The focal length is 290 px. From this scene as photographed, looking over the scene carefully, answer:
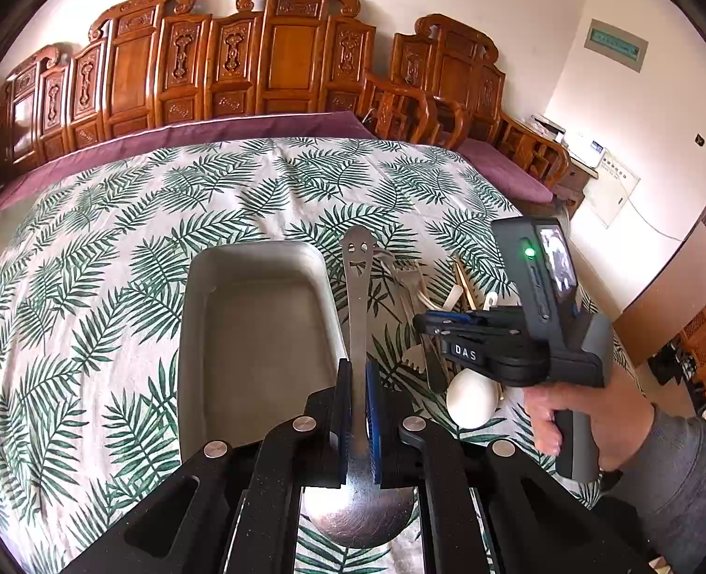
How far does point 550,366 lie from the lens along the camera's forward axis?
0.409 feet

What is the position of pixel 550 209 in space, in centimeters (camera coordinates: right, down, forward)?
(91.0, -36.8, 106.6)

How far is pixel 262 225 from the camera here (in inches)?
13.65

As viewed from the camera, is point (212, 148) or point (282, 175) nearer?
point (282, 175)

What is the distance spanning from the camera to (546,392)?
0.420 feet

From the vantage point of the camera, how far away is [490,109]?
1.234 m

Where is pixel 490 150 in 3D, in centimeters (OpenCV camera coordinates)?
(66.5, -67.4, 117.9)

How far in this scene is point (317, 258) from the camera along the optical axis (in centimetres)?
25.6

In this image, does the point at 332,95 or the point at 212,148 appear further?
the point at 332,95

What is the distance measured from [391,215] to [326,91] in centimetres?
94.5

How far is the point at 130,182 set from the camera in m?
0.375

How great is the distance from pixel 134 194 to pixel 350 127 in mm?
827

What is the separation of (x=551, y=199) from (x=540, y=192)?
3.29 inches

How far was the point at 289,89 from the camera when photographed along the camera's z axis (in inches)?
37.72

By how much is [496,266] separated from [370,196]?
0.222m

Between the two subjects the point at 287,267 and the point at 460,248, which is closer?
the point at 287,267

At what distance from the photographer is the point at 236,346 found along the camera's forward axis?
234mm

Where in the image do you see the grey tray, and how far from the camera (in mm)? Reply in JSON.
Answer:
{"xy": [187, 334], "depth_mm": 187}
